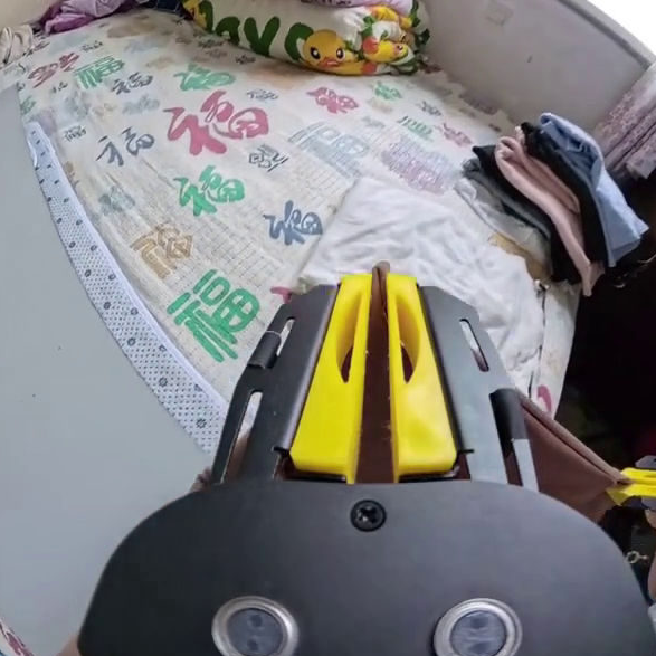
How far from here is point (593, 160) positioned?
44.9 centimetres

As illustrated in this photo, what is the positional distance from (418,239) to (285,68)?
0.695 metres

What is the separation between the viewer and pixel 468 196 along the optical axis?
56.9 cm

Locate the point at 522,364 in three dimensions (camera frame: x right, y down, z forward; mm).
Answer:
(305, 69, 438)

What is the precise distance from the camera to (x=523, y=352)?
44.8cm

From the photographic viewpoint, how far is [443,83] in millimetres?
934

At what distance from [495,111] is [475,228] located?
911 mm

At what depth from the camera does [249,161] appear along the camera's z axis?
0.499 metres

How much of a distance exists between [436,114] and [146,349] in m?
0.971

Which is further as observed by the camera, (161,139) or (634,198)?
(634,198)

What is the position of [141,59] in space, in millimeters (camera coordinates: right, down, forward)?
(-579, -714, 594)

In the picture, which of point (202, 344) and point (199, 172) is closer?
point (202, 344)

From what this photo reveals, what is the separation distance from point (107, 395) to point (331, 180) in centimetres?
47.6

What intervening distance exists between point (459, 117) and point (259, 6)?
0.766 metres

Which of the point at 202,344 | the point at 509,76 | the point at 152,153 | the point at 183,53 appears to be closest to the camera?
the point at 202,344

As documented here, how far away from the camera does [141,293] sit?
1.199 feet

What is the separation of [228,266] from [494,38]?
4.401 ft

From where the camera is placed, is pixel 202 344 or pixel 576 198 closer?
pixel 202 344

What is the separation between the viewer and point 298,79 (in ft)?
2.228

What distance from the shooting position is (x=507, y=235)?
546mm

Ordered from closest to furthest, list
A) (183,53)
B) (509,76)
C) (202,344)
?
1. (202,344)
2. (183,53)
3. (509,76)

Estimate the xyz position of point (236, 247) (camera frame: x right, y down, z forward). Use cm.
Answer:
(-13.1, -10.8, 42.3)

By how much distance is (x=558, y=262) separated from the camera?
526 mm
